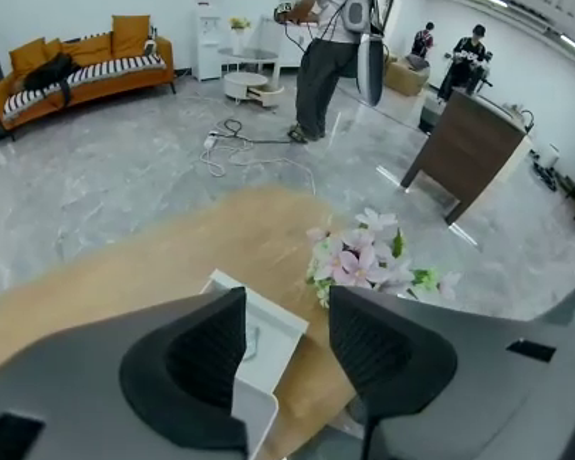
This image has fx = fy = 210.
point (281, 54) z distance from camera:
2.32 m.
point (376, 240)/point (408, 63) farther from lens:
Point (408, 63).
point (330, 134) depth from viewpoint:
1.77 m.
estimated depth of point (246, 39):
2.21 m.
